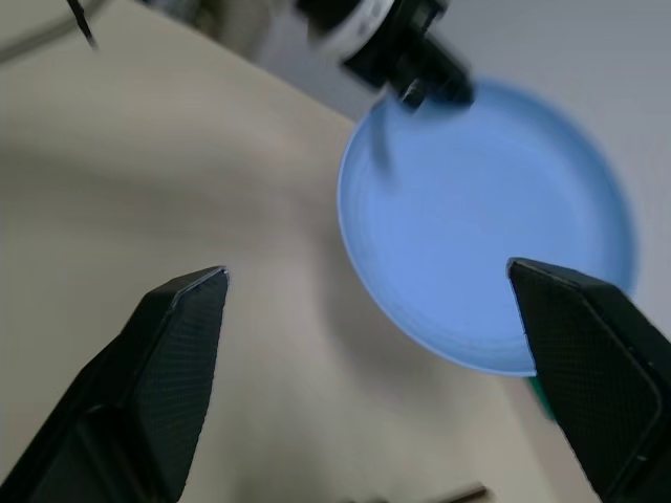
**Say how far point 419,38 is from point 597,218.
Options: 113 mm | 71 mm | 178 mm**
178 mm

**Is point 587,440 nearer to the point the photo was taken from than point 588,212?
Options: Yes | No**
Yes

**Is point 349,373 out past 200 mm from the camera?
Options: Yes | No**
Yes

